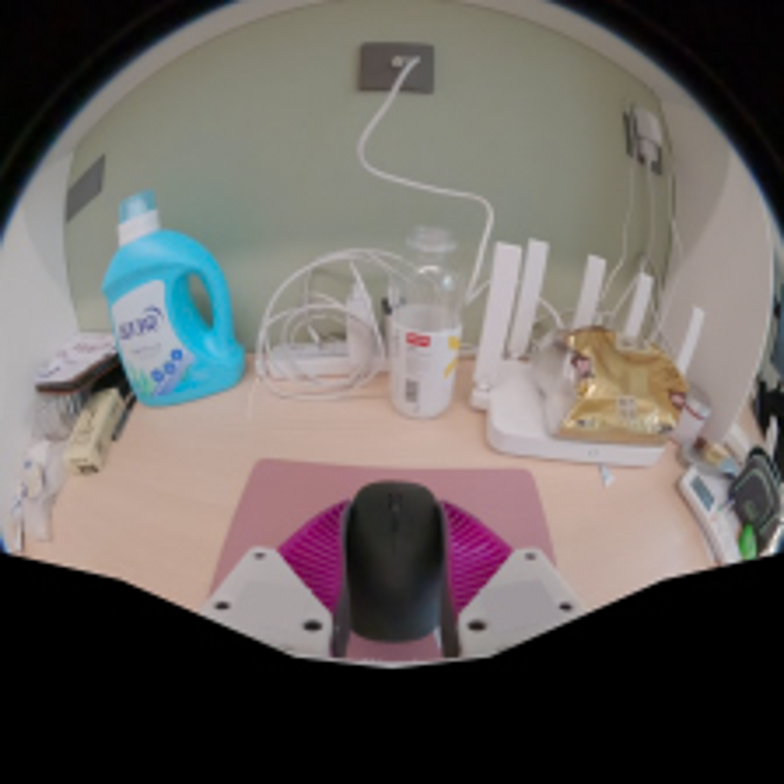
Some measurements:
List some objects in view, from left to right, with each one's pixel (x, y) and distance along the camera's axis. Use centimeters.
- blue detergent bottle: [169, 358]; 29.0 cm
- pink mouse pad: [278, 502]; 23.4 cm
- white power strip: [306, 358]; 36.5 cm
- clear plastic bottle: [428, 309]; 25.5 cm
- white wifi router: [505, 386]; 31.4 cm
- gold snack bag: [628, 393]; 22.7 cm

